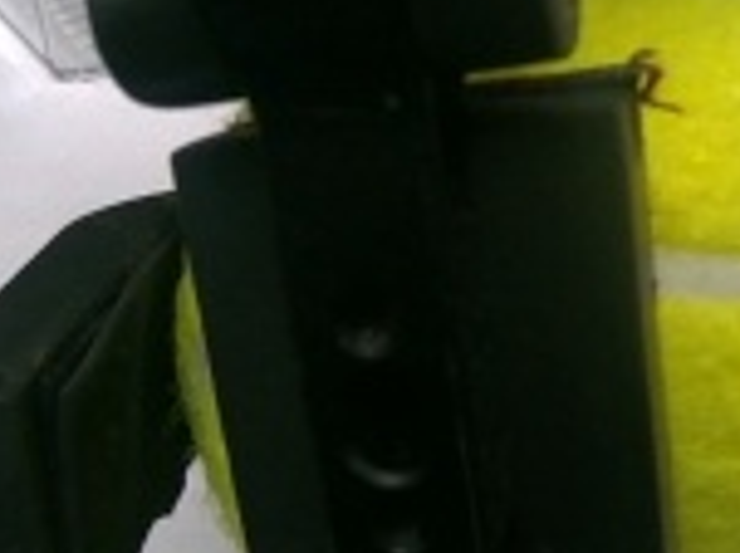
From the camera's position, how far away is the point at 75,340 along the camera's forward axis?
0.086 m

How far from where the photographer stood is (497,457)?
46 mm

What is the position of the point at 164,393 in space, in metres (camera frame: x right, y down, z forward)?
(-0.018, 0.010, 0.098)

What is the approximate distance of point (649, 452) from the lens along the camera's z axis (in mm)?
45

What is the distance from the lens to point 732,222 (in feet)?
0.204

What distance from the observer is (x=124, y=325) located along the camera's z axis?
0.090 m

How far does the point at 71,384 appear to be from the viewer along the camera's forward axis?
8.2 centimetres

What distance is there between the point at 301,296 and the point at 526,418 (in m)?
0.011

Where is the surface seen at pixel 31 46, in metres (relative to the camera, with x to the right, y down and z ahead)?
(-0.098, -0.068, 0.321)

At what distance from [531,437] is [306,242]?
1.3cm

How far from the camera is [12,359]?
82 millimetres

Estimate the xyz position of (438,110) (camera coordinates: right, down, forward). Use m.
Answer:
(0.003, -0.007, 0.042)

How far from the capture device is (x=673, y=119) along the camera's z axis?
6.4cm

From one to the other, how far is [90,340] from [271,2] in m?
0.053

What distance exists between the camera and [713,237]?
0.062 m

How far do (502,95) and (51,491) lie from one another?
0.053 metres
